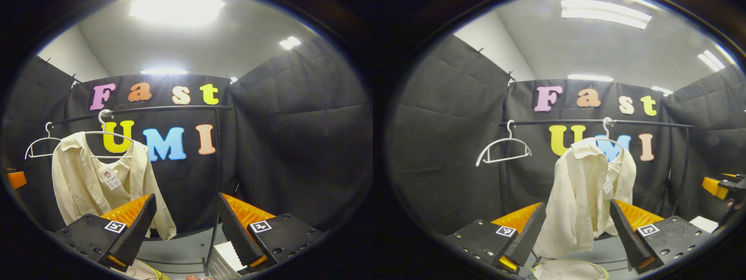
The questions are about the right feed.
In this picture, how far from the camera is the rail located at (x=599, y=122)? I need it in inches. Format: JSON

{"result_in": 19.4}

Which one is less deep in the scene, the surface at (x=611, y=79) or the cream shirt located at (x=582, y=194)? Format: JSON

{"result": "cream shirt located at (x=582, y=194)"}

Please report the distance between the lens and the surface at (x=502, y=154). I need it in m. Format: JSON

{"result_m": 1.194}

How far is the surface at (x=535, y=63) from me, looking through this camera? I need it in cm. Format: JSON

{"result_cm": 226.6}

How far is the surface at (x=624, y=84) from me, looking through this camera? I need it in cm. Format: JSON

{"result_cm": 119.0}

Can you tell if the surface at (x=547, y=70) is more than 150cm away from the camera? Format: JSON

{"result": true}

